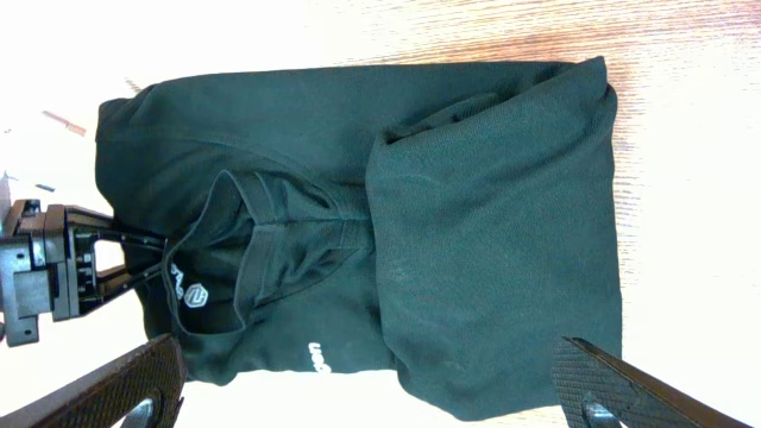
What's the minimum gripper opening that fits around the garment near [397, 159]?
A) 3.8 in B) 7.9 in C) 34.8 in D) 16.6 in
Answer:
B
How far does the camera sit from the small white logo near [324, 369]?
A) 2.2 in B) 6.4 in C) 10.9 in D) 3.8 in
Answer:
C
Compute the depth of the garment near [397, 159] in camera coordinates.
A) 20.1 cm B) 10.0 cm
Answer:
A
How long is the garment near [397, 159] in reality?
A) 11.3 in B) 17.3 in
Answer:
A
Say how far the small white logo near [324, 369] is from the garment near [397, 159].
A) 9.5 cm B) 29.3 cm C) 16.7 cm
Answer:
C
